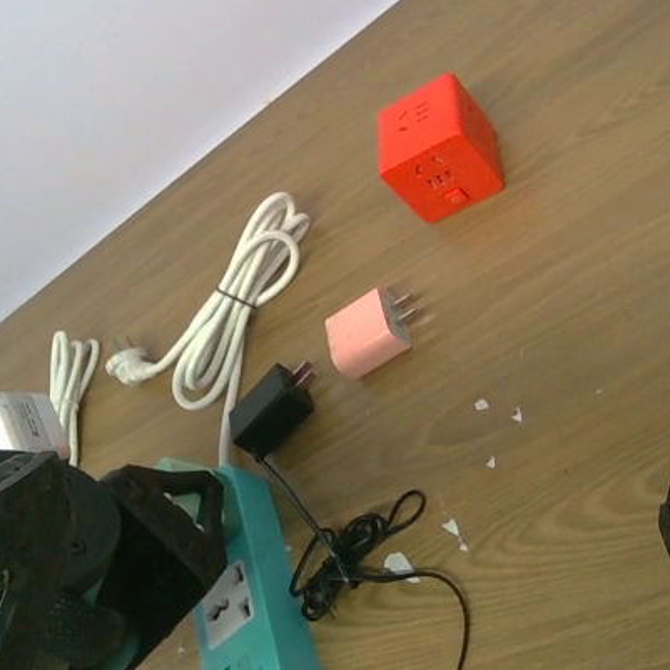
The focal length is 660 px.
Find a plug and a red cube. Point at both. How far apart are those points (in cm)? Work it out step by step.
Plug: at (276, 403), depth ≈ 40.1 cm
Red cube: at (440, 161), depth ≈ 39.5 cm
Offset across the image ≈ 17.8 cm
Depth offset = 40.1 − 39.5 = 0.6 cm
Distance = √(offset across the image² + depth offset²) = √(17.8² + 0.6²) = 17.8 cm
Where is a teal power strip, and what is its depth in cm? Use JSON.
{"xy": [251, 624], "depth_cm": 32.5}
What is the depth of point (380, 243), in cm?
46.2
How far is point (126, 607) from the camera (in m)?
0.26
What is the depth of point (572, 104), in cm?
41.4
